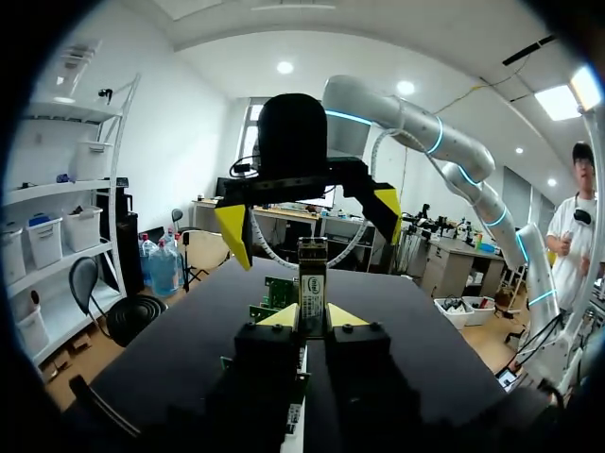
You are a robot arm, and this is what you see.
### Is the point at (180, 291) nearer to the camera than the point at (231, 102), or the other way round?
the point at (180, 291)

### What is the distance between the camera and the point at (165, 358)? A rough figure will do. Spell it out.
twenty centimetres

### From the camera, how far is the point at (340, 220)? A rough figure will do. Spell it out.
two hundred fifty-seven centimetres

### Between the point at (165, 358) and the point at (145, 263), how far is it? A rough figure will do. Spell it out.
one hundred sixty-eight centimetres

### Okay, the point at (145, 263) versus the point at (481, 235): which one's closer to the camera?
the point at (145, 263)

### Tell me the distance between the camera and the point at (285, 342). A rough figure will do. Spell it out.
seven centimetres

